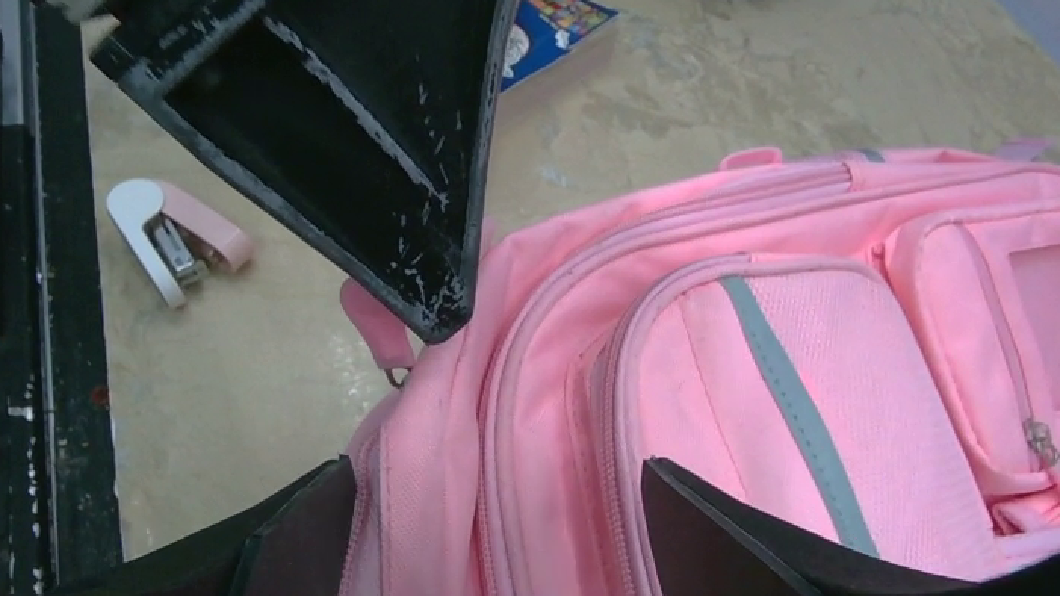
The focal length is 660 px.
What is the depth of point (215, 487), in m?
0.285
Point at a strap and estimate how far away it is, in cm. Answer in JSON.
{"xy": [793, 400], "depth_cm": 19.0}
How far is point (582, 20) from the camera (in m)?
0.420
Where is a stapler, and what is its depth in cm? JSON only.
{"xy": [179, 236], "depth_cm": 31.9}
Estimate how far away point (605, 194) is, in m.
0.394
